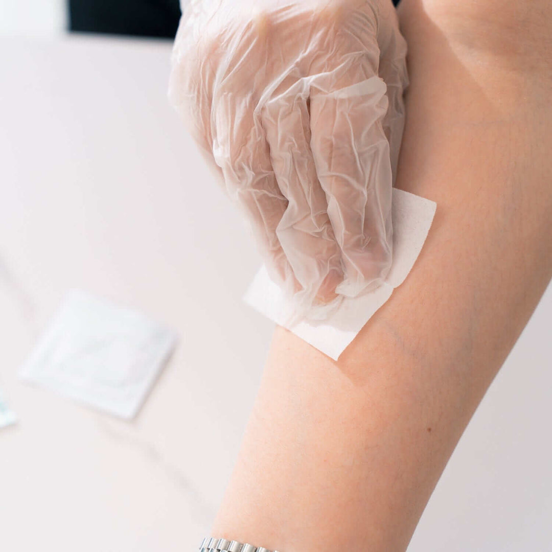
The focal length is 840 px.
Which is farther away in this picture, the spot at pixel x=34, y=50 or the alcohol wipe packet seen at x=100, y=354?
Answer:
spot at pixel x=34, y=50
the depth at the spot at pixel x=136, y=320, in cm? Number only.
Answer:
34.3
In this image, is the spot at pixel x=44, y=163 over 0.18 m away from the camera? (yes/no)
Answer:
Yes.
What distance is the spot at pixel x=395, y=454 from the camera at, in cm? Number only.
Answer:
22.9
